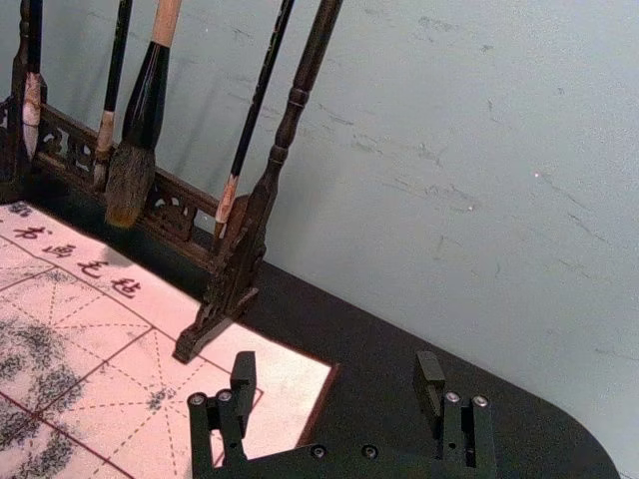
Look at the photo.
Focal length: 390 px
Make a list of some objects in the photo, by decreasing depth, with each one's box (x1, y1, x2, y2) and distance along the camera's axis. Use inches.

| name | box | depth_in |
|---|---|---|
| dark wooden brush stand | [0, 0, 341, 363] | 16.2 |
| calligraphy brush | [22, 0, 43, 160] | 13.0 |
| calligraphy brush | [94, 0, 133, 190] | 12.4 |
| calligraphy brush | [105, 0, 181, 229] | 11.5 |
| white calligraphy felt mat | [0, 203, 330, 479] | 9.9 |

